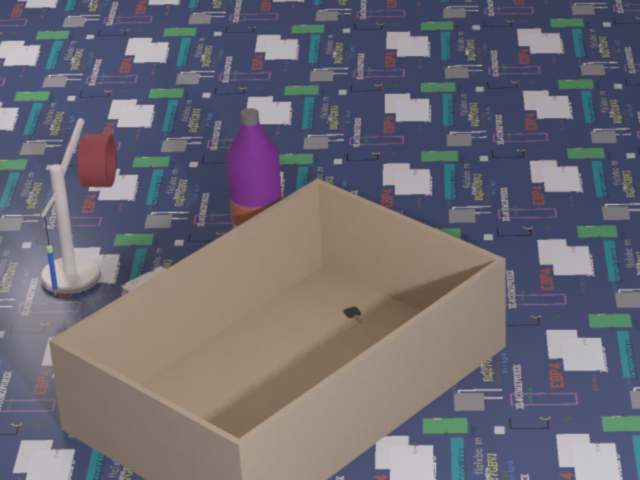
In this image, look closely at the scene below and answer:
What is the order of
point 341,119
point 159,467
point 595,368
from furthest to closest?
point 341,119 > point 595,368 > point 159,467

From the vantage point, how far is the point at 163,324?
3.144 metres

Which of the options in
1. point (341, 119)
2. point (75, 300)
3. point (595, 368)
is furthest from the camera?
point (341, 119)

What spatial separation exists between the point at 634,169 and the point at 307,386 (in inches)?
34.30

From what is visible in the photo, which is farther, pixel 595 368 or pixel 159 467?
pixel 595 368

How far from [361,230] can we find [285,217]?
12.9 cm

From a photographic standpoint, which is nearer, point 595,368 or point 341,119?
point 595,368

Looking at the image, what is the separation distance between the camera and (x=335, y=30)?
4.179m

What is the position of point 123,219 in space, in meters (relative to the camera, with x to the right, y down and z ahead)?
(-0.356, -0.037, 3.577)

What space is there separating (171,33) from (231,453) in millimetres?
1633

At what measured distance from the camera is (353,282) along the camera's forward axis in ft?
11.039

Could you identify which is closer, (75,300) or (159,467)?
(159,467)

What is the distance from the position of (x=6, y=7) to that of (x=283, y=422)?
184.6 cm

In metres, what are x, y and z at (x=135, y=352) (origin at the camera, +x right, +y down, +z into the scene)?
(-0.291, 0.177, 3.116)

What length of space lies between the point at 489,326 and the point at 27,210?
3.146ft

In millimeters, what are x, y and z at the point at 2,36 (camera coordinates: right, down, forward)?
(-679, -435, 4229)

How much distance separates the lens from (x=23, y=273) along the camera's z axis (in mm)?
3442

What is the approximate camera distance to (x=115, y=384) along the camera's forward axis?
2893mm

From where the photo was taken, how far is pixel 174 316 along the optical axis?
3.158 meters

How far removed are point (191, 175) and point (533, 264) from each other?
0.699 metres

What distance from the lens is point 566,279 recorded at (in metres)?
3.347

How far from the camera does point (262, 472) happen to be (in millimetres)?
2801

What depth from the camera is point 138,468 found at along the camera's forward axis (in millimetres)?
2953
